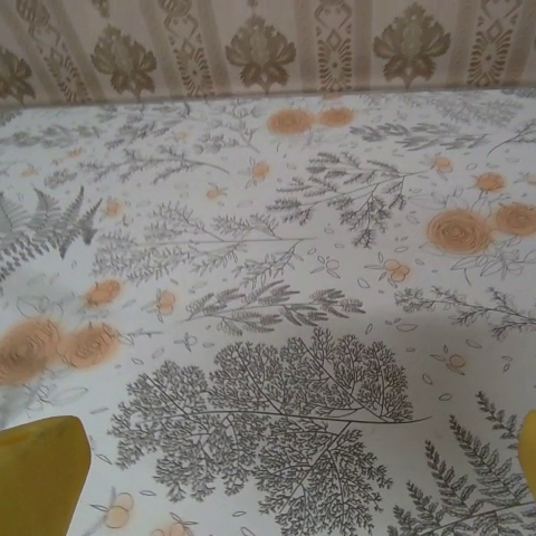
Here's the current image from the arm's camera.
Tell me how to nudge the arm so it's aiming right at the tan strip seen at (214, 44). Reply in plain English.

The gripper is lined up with the tan strip seen at (214, 44) once it moves 78 millimetres to the left and 90 millimetres up.

How far is it, along the gripper's heading, from the fingertips to the tan strip seen at (214, 44)? Reply in plain English.

The remaining forward travel before the fingers are even with the tan strip seen at (214, 44) is 396 millimetres.

